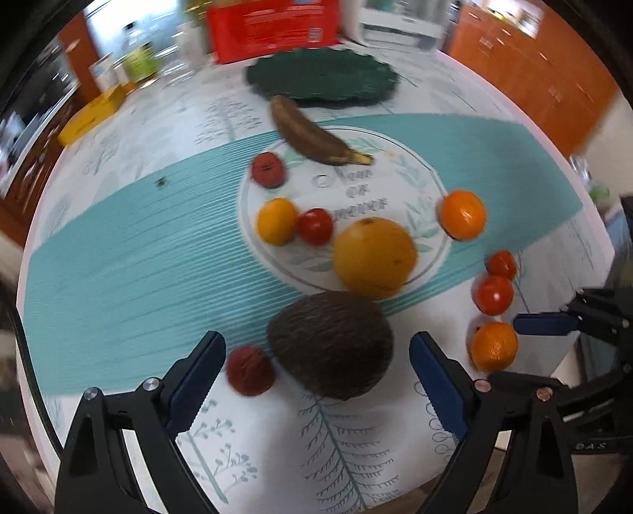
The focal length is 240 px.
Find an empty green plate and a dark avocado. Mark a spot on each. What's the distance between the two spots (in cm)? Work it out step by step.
Empty green plate: pixel (323, 77), depth ≈ 29.4 cm
Dark avocado: pixel (331, 345), depth ≈ 11.0 cm
Difference across the image ≈ 33.3 cm
Depth difference = 29.4 - 11.0 = 18.4 cm
Distance = sqrt(difference across the image^2 + depth difference^2) = sqrt(33.3^2 + 18.4^2) = 38.0 cm
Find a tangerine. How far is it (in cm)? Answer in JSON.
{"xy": [462, 214], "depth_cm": 17.0}
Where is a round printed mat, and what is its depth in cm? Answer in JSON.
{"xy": [395, 182], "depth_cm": 21.8}
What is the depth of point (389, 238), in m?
0.14
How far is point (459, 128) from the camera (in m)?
0.27
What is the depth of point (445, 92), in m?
0.32
